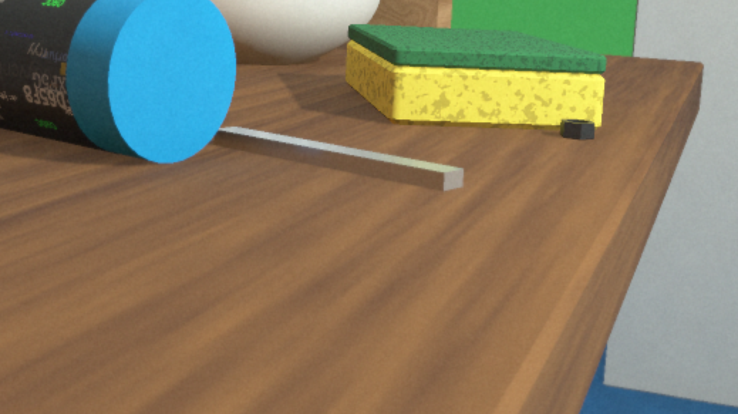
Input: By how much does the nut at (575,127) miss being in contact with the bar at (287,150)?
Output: 9.3 centimeters
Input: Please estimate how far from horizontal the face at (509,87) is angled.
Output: 90°
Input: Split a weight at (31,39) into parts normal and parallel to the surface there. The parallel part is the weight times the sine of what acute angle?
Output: 71°
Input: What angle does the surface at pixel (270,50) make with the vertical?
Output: 56°
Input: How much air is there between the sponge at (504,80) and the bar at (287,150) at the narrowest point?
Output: 6.6 centimeters
